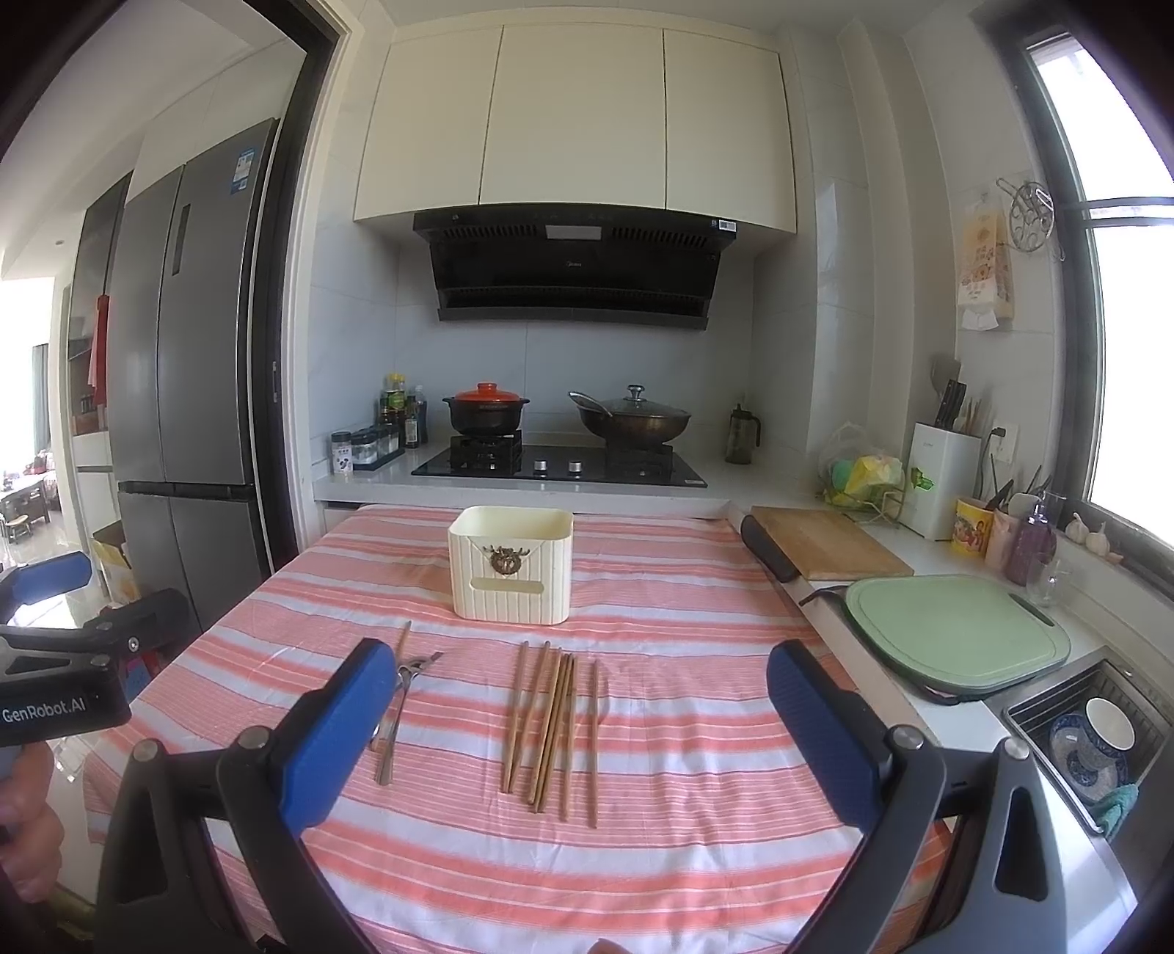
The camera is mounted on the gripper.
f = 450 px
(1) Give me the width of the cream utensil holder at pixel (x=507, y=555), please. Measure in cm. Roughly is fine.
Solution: 16
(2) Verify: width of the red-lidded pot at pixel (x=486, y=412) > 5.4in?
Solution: yes
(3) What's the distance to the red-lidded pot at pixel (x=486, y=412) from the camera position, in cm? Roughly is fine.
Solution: 121
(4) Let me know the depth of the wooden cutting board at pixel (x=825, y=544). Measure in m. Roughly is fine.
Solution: 0.71
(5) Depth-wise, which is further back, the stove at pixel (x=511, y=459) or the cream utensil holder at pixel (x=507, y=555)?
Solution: stove
